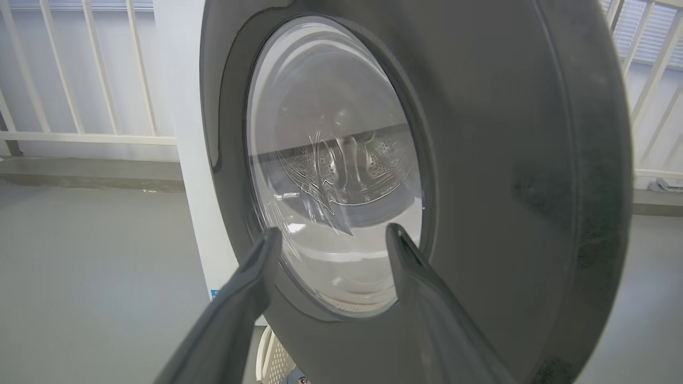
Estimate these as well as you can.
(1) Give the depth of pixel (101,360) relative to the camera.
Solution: 516 millimeters
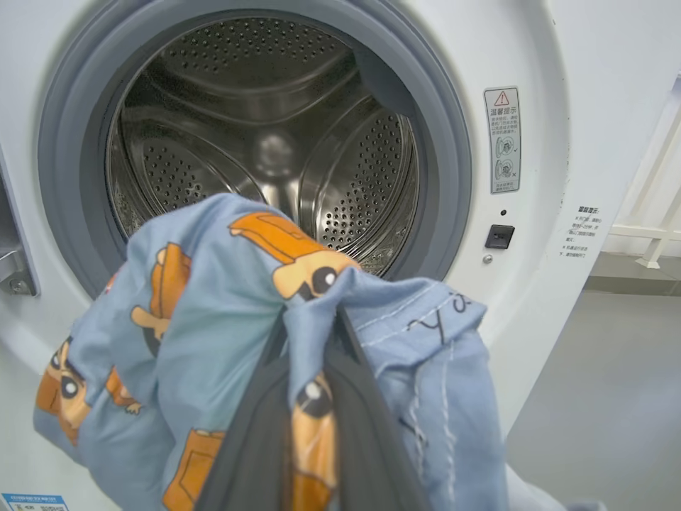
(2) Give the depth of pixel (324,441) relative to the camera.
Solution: 65 millimeters
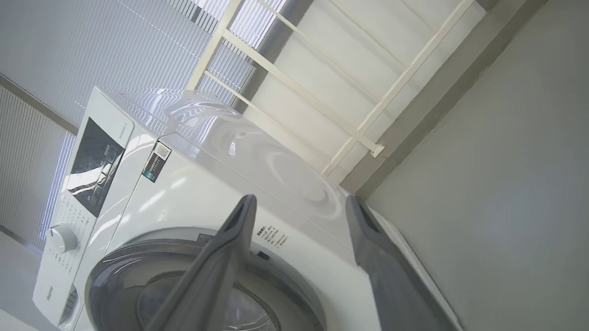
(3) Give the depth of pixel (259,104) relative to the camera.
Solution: 1145 millimeters
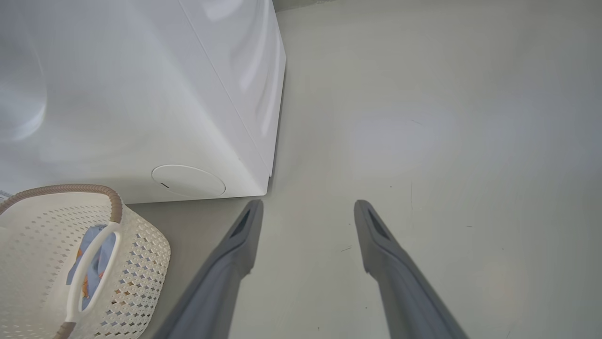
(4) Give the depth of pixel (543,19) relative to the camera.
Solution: 521 millimeters
